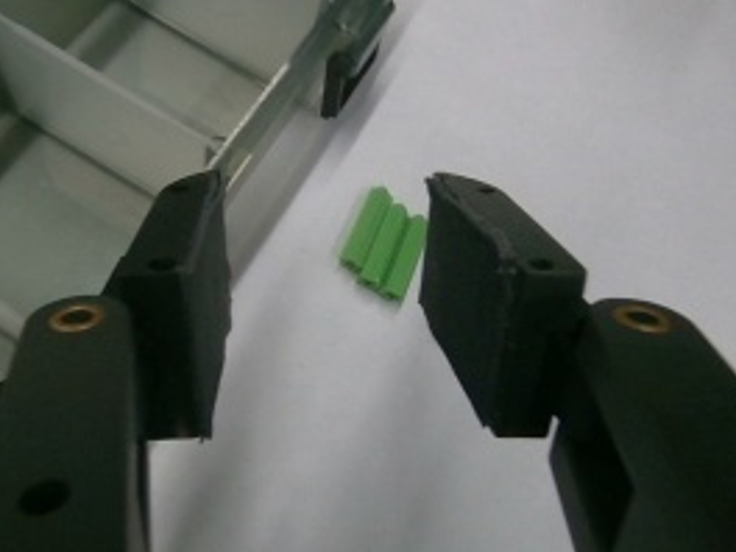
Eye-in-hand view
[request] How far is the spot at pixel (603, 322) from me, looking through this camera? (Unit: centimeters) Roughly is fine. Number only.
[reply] 8
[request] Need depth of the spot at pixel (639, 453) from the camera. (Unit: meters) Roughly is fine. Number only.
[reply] 0.07
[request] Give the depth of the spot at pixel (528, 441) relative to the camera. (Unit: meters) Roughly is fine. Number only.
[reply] 0.16
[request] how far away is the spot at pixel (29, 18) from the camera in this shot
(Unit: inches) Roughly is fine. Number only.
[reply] 5
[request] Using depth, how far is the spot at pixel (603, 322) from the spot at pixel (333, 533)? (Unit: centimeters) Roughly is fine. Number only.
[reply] 9
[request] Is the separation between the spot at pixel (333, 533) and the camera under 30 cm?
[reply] Yes.
